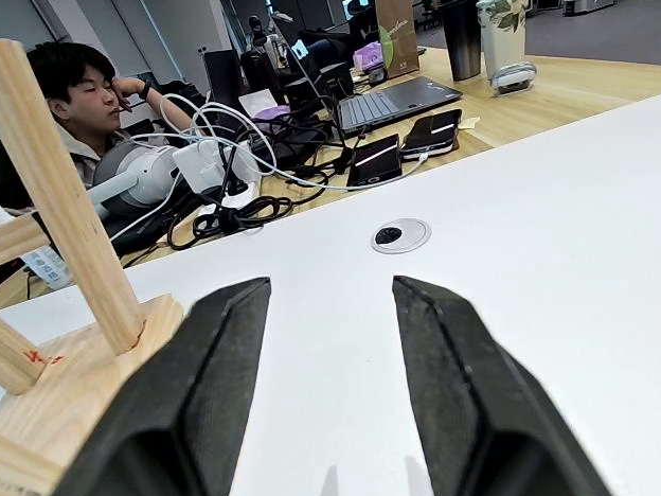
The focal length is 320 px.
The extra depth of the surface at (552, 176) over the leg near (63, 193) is 4 inches.
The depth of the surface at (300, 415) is 7 inches.
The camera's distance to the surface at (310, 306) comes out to 11 inches.
